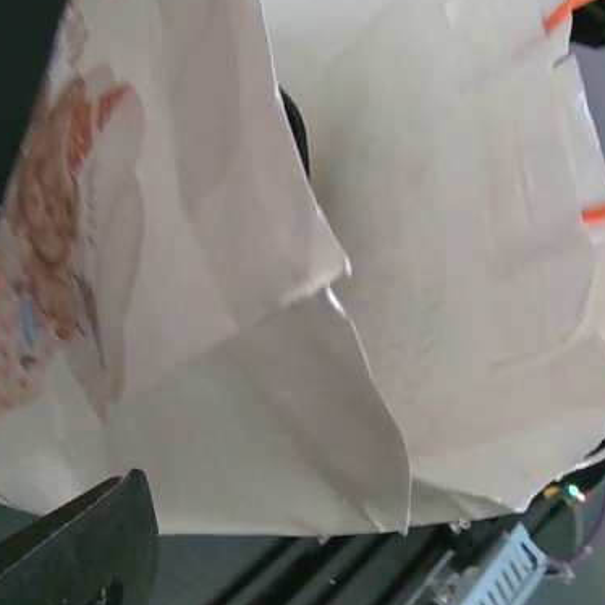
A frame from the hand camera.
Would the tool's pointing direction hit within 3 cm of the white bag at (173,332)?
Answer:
no
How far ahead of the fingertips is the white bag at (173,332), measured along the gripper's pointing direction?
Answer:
5.8 cm
